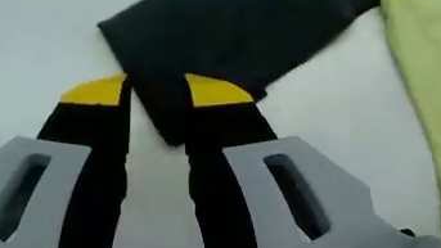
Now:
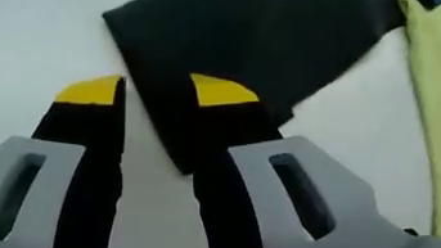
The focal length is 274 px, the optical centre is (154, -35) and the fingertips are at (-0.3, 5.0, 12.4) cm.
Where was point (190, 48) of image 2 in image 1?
[181, 48]
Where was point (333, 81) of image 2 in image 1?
[305, 62]
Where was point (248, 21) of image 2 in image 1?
[230, 19]
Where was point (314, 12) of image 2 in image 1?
[283, 5]
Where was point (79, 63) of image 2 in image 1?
[79, 69]
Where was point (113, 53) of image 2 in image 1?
[110, 58]
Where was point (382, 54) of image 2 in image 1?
[357, 34]
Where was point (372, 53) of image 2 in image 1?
[345, 34]
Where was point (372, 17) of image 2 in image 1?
[341, 3]
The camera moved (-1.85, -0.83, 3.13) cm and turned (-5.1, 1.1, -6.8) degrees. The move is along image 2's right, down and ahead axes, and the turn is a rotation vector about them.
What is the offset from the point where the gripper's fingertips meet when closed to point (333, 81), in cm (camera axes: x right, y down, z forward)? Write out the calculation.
In image 1: (305, 62)
Lens distortion: too large to triangulate
Depth ≈ 13.2 cm
Right of the camera ≈ 11.1 cm
Down from the camera ≈ 7.2 cm
Offset = (right, down, depth) - fingertips = (11.1, 7.2, 13.2) - (-0.3, 5.0, 12.4) = (11.4, 2.2, 0.8) cm
Between the fingers? no
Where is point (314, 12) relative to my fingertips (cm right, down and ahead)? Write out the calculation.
In image 1: (283, 5)
Lens distortion: too large to triangulate
Depth ≈ 16.1 cm
Right of the camera ≈ 10.8 cm
Down from the camera ≈ 3.2 cm
Offset = (right, down, depth) - fingertips = (10.8, 3.2, 16.1) - (-0.3, 5.0, 12.4) = (11.1, -1.8, 3.7) cm
Between the fingers? no
